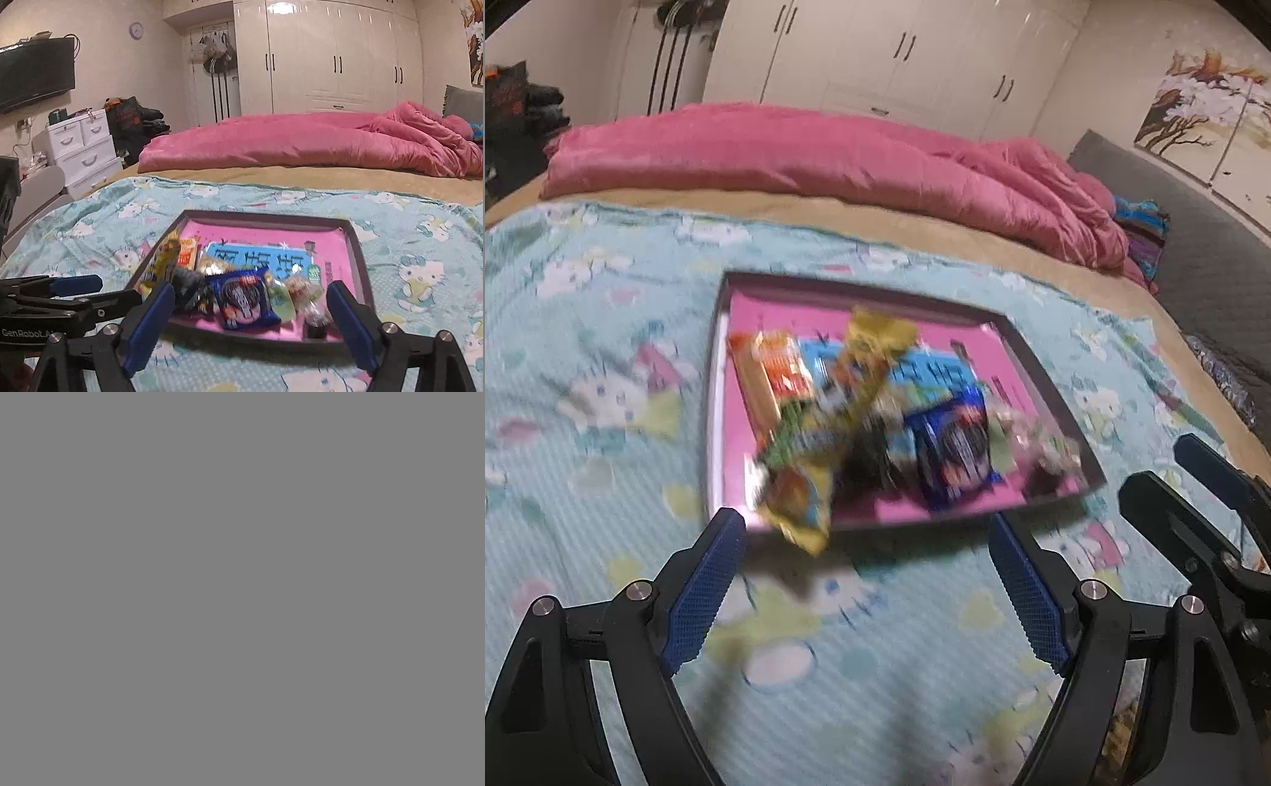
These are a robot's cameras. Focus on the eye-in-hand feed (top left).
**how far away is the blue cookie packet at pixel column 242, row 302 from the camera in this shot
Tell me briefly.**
About 21.2 cm.

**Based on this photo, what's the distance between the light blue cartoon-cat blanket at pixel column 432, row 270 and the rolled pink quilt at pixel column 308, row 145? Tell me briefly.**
Straight line: 53.0 cm.

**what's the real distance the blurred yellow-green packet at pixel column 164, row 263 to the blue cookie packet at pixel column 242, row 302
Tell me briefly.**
My estimate is 9.3 cm.

